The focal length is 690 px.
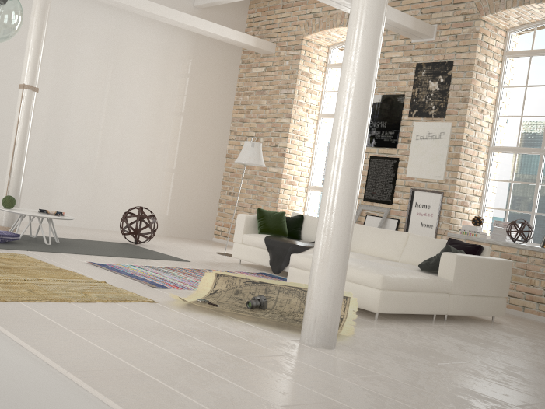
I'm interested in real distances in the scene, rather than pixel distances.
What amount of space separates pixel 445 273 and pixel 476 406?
3275 millimetres

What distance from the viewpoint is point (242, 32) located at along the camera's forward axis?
12.9 metres

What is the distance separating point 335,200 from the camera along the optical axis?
15.3ft

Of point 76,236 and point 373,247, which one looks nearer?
point 373,247

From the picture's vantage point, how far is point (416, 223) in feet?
32.4

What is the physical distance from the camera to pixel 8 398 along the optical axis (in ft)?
8.76

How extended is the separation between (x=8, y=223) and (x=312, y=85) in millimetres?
5858

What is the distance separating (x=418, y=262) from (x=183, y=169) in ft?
17.8

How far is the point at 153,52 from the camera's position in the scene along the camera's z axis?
1161 cm

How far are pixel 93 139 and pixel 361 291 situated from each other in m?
6.15

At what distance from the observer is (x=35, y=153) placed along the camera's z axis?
1032 cm

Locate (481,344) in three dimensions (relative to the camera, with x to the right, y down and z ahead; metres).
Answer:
(1.71, 1.16, 6.08)

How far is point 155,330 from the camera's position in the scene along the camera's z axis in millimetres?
4302

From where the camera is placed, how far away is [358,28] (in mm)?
4675

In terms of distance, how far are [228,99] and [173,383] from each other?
10.0 metres

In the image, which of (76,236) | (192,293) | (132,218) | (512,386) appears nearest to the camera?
(512,386)

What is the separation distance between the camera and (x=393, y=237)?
8530 mm

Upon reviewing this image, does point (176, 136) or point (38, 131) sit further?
point (176, 136)

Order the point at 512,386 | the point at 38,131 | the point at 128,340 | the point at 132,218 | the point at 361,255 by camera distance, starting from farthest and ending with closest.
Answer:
1. the point at 132,218
2. the point at 38,131
3. the point at 361,255
4. the point at 512,386
5. the point at 128,340

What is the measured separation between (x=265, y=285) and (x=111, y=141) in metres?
5.98

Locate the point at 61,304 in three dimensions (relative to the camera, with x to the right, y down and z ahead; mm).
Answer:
(-1426, 681, 4587)

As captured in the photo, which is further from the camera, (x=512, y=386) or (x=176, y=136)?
(x=176, y=136)

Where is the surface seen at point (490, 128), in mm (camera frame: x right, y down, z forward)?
(2959, -1045, 9955)
